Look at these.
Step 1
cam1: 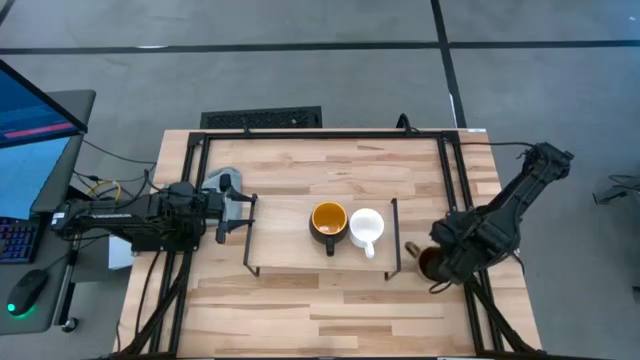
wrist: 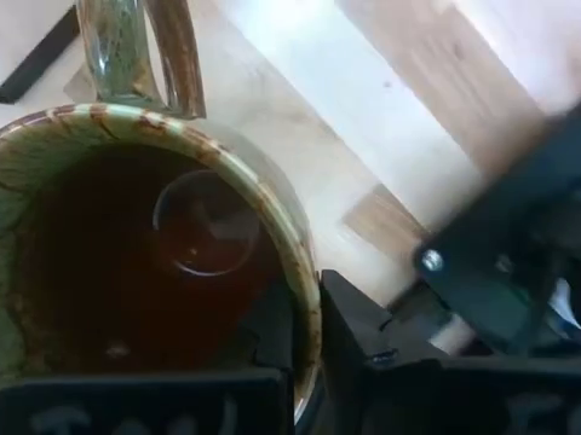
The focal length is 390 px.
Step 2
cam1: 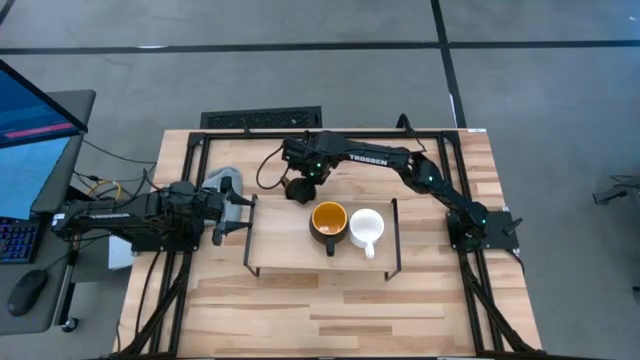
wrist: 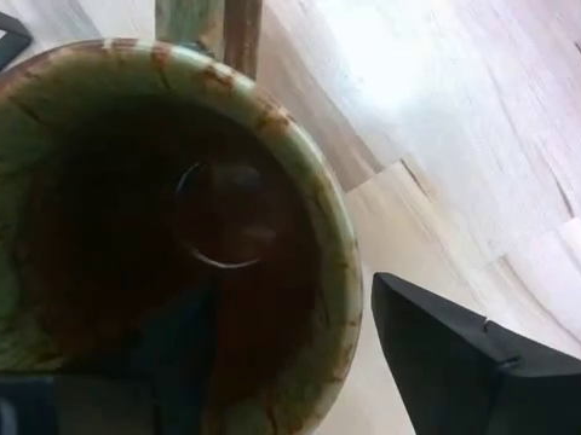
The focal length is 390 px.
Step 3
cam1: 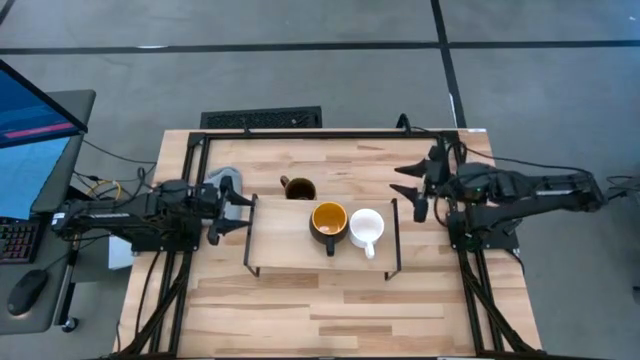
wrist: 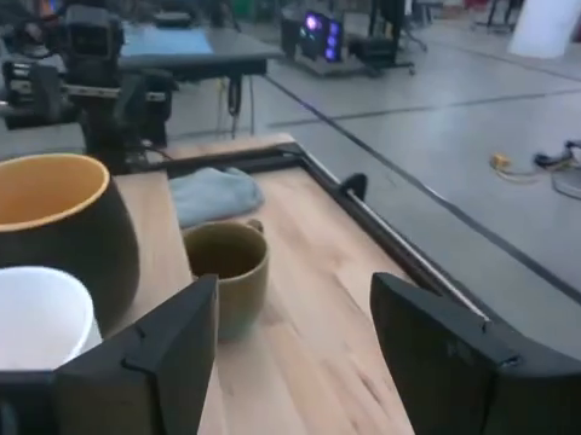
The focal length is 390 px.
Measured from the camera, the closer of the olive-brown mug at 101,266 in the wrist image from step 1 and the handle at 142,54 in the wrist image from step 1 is the handle.
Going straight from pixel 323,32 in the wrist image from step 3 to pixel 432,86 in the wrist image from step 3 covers 55.2 inches.
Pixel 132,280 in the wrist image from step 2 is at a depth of 5.8 inches.
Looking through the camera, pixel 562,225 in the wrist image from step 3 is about 93.2 inches away.
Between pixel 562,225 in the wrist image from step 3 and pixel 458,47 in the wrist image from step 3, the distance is 174.6 inches.
